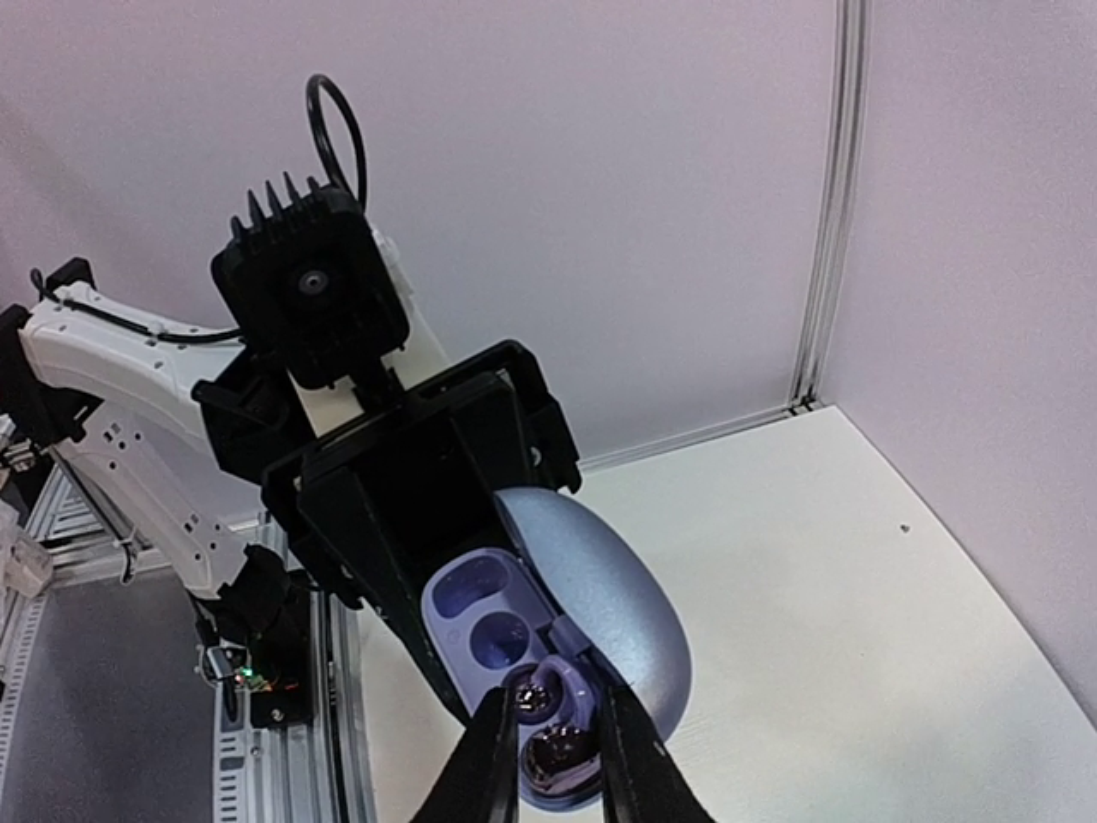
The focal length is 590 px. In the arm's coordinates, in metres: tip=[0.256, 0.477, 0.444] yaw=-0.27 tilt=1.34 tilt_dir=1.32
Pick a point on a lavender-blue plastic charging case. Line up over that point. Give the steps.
Lavender-blue plastic charging case: pixel (492, 626)
Where the gripper would land: (559, 719)
Offset right in the image ≈ -0.014 m
Offset up in the image ≈ 0.025 m
Image right, in the arm's axes = (cos(yaw), sin(yaw)) = (cos(-0.27), sin(-0.27)) = (0.964, -0.267)
Image up, in the arm's axes = (-sin(yaw), cos(yaw)) = (0.267, 0.964)
Move = offset right * image right + offset up * image up = -0.014 * (0.964, -0.267) + 0.025 * (0.267, 0.964) = (-0.007, 0.028) m
New position = tip + move = (0.256, 0.477) + (-0.007, 0.028) = (0.249, 0.505) m
Distance to move = sqrt((-0.007)^2 + 0.028^2) = 0.029 m
Lined up to begin with (within 0.02 m)? 0.029 >= 0.02, so no
